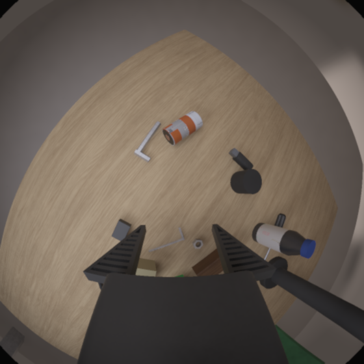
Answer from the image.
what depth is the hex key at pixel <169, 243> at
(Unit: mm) 242mm from the camera.
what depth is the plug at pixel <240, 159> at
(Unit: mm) 262mm from the camera.
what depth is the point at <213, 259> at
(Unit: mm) 238mm from the camera.
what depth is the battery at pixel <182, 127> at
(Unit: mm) 224mm from the camera.
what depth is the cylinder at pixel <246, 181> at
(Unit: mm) 236mm from the camera.
